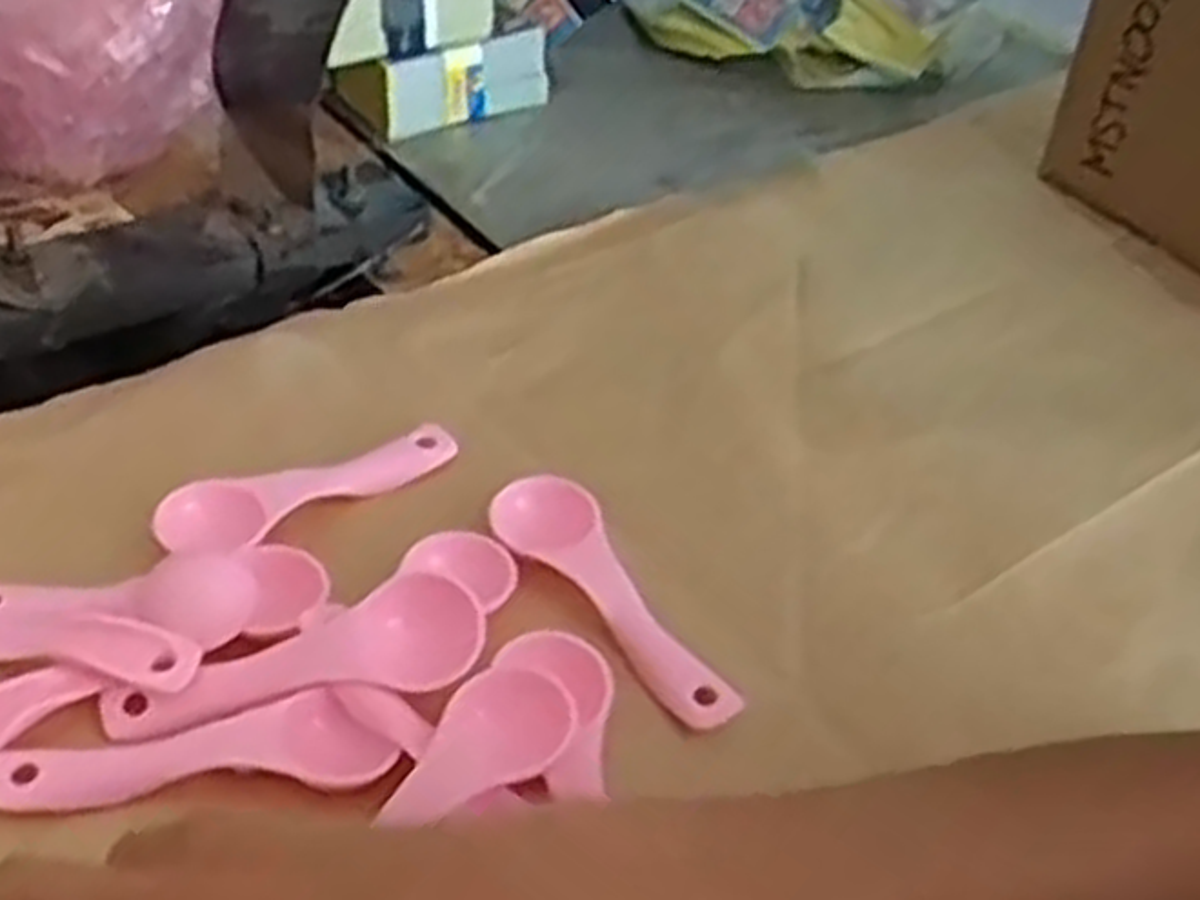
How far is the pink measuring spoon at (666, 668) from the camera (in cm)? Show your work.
Opposite edges: (510, 483), (737, 713)
Physical size across the line of sight ≈ 10.4 cm
Size in the image = √((737 - 510)² + (713 - 483)²) = 323 px
Focal length ≈ 1410 px
Distance from the camera = focal length × physical size / size in the image = 1410 × 10.4 / 323 = 45.4 cm
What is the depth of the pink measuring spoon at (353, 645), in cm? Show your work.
Opposite edges: (102, 694), (485, 628)
Physical size across the line of sight ≈ 11.4 cm
Size in the image = √((485 - 102)² + (694 - 628)²) = 389 px
Distance from the camera = focal length × physical size / size in the image = 1410 × 11.4 / 389 = 41.3 cm
